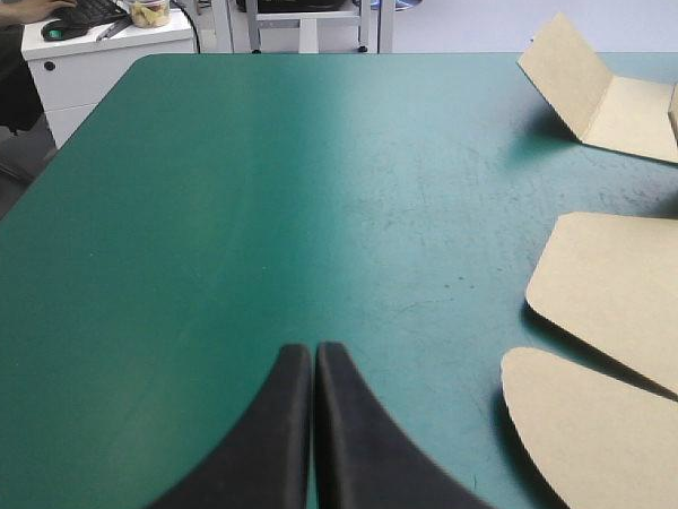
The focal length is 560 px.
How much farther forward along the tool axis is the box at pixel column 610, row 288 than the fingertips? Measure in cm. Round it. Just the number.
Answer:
25
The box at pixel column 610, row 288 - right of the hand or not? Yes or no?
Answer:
yes
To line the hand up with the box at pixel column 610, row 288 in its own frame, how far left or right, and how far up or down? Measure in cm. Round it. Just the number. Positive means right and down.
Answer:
21, 10
